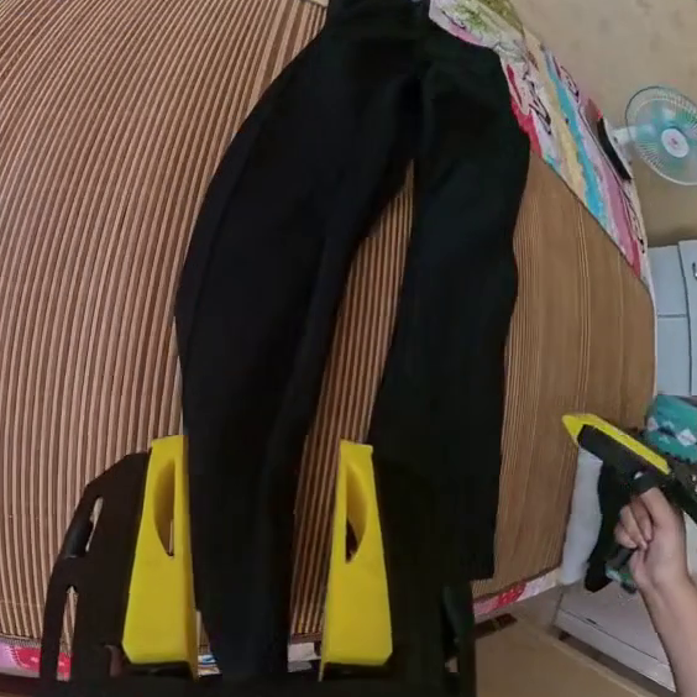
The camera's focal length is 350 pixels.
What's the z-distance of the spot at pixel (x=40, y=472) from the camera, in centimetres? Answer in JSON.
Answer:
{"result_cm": 15.0}
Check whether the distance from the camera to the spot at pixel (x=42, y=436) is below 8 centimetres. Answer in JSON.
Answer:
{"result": false}
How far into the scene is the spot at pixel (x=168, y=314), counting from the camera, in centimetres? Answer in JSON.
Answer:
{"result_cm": 21.3}
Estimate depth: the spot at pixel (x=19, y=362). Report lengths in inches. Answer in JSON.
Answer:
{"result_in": 6.1}
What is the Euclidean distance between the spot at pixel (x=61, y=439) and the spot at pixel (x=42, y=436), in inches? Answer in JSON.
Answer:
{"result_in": 0.5}
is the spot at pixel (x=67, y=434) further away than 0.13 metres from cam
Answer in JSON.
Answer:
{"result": true}
